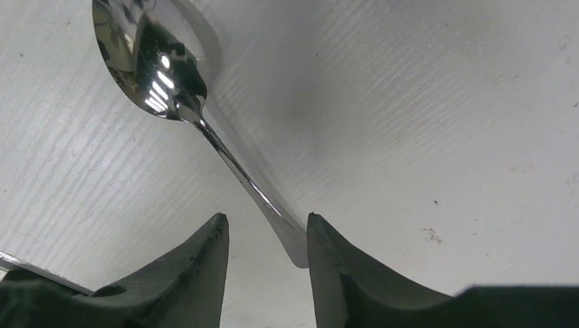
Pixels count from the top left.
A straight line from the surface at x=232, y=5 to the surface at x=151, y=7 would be 2.8 centimeters long.
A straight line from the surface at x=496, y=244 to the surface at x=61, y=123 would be 23.4 centimeters long.
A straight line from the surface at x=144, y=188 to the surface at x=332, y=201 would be 9.4 centimeters long.
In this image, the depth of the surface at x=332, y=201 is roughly 19.1 centimeters.
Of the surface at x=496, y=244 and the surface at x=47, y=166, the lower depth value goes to the surface at x=47, y=166.
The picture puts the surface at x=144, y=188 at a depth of 17.9 centimeters.
